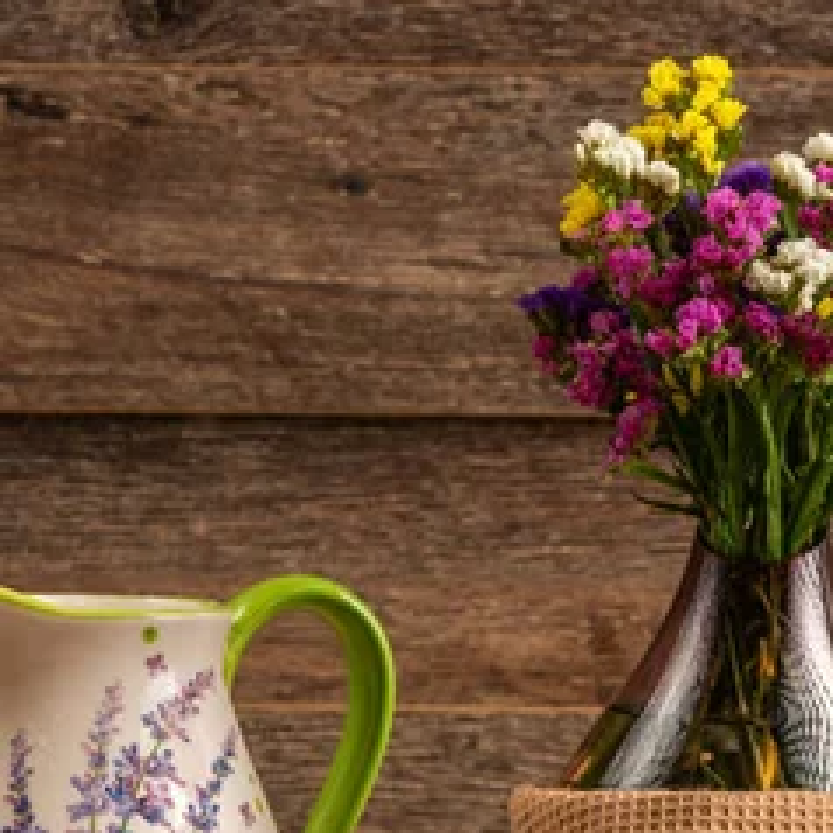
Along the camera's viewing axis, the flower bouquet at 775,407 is 45.5 in out.
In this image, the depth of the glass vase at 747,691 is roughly 45.8 in.
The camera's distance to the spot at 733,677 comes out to 45.9 in.
